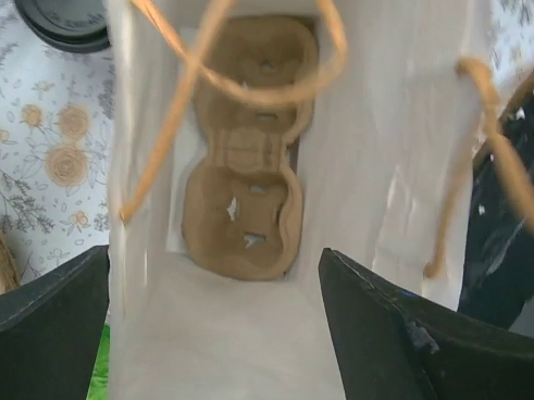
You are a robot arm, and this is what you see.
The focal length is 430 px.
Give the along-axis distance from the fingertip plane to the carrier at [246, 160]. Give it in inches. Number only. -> 6.8
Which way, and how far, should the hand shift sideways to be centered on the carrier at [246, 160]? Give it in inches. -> 0.9 right
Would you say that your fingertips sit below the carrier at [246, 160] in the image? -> yes
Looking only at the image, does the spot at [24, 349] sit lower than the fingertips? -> yes
